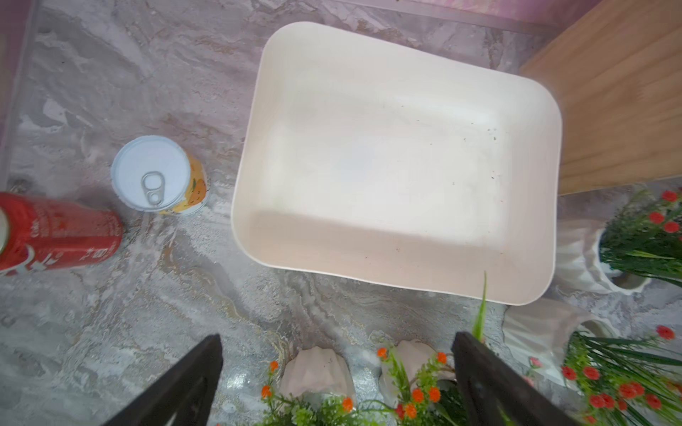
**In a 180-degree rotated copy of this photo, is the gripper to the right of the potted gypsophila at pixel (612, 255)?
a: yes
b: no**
a

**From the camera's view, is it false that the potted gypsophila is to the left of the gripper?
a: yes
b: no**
a

